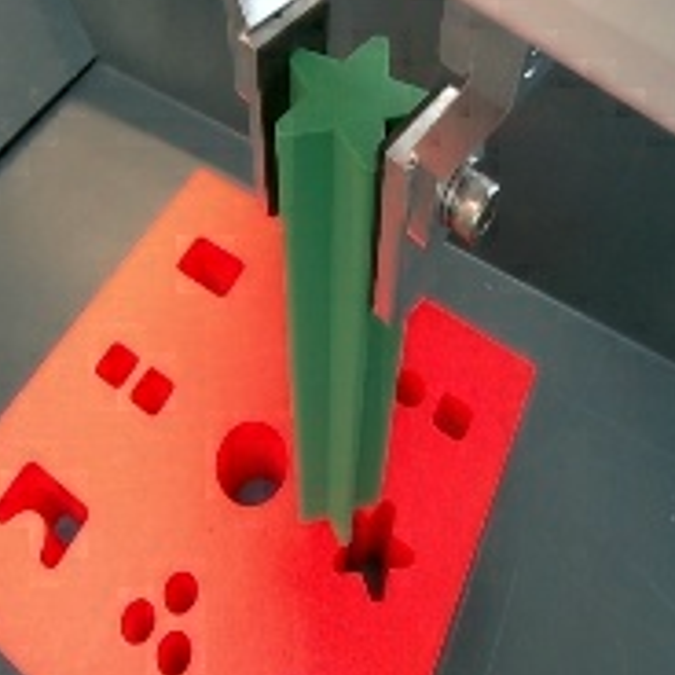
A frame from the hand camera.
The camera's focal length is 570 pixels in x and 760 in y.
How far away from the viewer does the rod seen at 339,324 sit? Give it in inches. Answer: 6.2 inches.
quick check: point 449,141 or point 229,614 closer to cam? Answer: Point 449,141.
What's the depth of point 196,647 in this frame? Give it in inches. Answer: 9.6 inches.
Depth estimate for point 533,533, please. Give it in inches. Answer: 13.0 inches.
